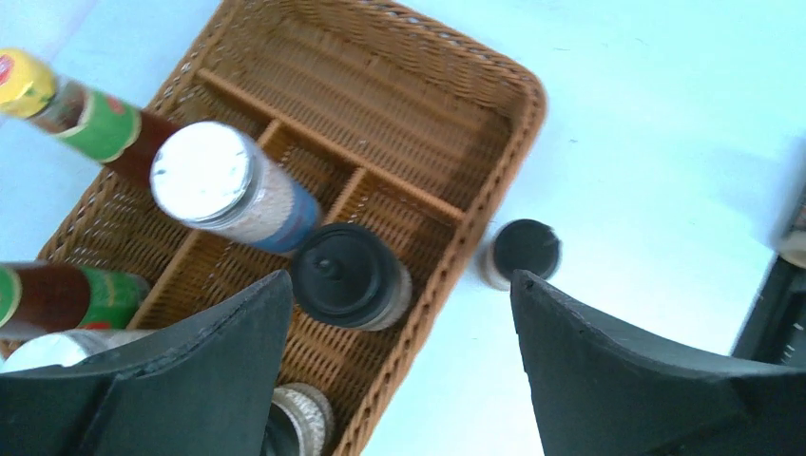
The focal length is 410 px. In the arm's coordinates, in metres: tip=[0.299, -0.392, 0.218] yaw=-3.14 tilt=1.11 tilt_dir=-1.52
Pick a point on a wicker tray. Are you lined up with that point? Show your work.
Wicker tray: pixel (395, 114)
Where the gripper would land if lowered straight down: (424, 300)
Error right in the image ≈ -0.026 m
Error up in the image ≈ 0.171 m
Image right, in the arm's axes = (cos(yaw), sin(yaw)) = (cos(-3.14), sin(-3.14)) = (-1.000, -0.002)
Image up, in the arm's axes = (-sin(yaw), cos(yaw)) = (0.002, -1.000)
Move = error right * image right + error up * image up = -0.026 * (-1.000, -0.002) + 0.171 * (0.002, -1.000) = (0.026, -0.171) m
Goal = tip + move = (0.299, -0.392) + (0.026, -0.171) = (0.325, -0.563) m
Length of the move = sqrt(0.026^2 + (-0.171)^2) = 0.173 m
Lined up (within 0.02 m)? 0.173 >= 0.02, so no
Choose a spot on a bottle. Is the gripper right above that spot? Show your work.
Bottle: pixel (116, 133)
Where the gripper would land if lowered straight down: (424, 300)
Error right in the image ≈ -0.176 m
Error up in the image ≈ 0.094 m
Image right, in the arm's axes = (cos(yaw), sin(yaw)) = (cos(-3.14), sin(-3.14)) = (-1.000, -0.002)
Image up, in the arm's axes = (-sin(yaw), cos(yaw)) = (0.002, -1.000)
Move = error right * image right + error up * image up = -0.176 * (-1.000, -0.002) + 0.094 * (0.002, -1.000) = (0.176, -0.094) m
Goal = tip + move = (0.299, -0.392) + (0.176, -0.094) = (0.475, -0.486) m
Length of the move = sqrt(0.176^2 + (-0.094)^2) = 0.200 m
Lined up (within 0.02 m)? 0.200 >= 0.02, so no
